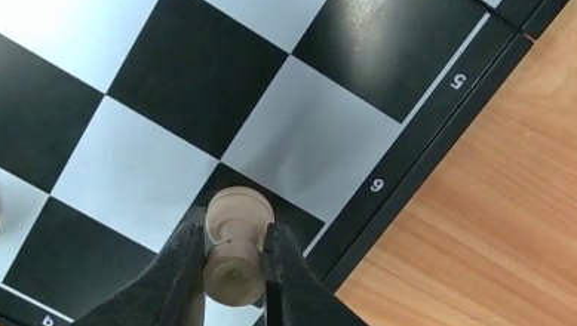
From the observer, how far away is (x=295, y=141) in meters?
0.154

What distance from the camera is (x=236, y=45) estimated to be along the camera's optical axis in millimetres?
145

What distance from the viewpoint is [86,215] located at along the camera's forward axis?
0.161 m

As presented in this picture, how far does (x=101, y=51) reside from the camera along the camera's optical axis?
0.145 meters

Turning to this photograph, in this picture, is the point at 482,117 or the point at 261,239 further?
the point at 482,117

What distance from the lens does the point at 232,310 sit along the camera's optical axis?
0.568 feet

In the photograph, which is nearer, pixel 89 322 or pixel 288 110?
pixel 89 322

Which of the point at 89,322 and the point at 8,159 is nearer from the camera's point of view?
the point at 89,322

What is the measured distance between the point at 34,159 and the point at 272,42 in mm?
65

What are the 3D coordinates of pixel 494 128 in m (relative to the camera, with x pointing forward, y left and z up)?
(0.171, -0.054, 0.009)

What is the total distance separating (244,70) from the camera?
0.147 meters

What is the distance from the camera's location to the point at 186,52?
145mm

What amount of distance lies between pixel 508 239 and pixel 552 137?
0.032m

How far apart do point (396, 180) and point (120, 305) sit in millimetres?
85

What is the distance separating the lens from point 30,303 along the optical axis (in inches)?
6.76

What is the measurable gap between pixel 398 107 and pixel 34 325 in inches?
4.52

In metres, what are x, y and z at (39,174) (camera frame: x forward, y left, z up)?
(0.157, 0.062, -0.003)

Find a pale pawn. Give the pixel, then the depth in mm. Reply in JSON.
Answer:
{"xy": [238, 236], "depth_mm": 138}
